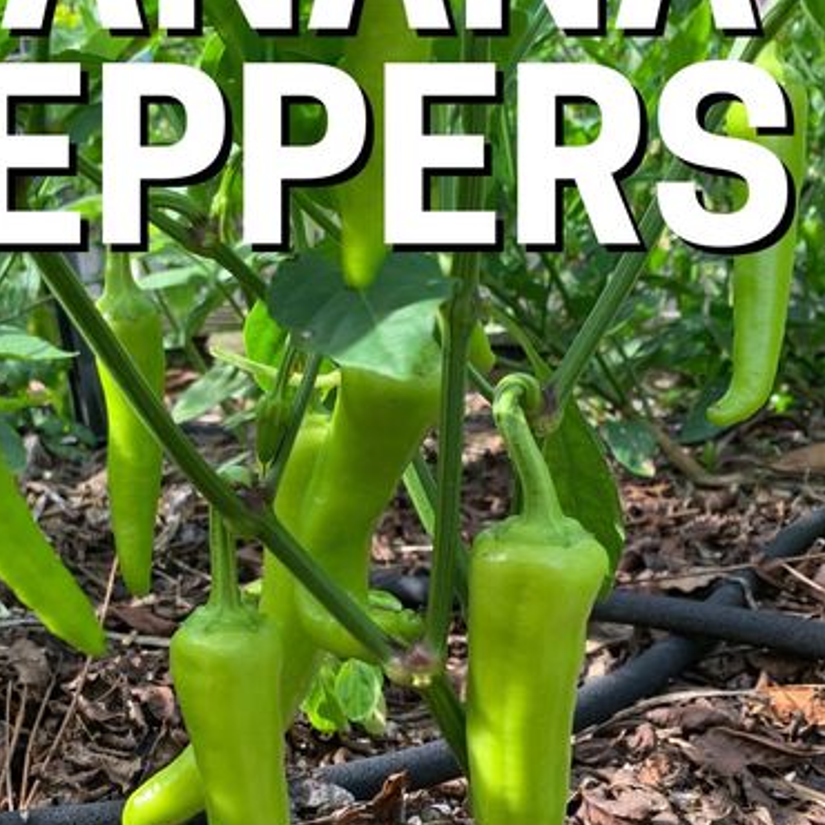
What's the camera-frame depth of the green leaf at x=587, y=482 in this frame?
Somewhere near 67.5 cm.

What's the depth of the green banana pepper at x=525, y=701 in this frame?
Somewhere near 60.1 cm.

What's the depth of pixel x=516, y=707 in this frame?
Somewhere near 60.3 cm.

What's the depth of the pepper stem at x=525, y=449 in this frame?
Somewhere near 58.7 cm.

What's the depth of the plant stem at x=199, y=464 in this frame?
Somewhere near 57.2 cm.

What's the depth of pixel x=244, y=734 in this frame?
Somewhere near 61.2 cm.

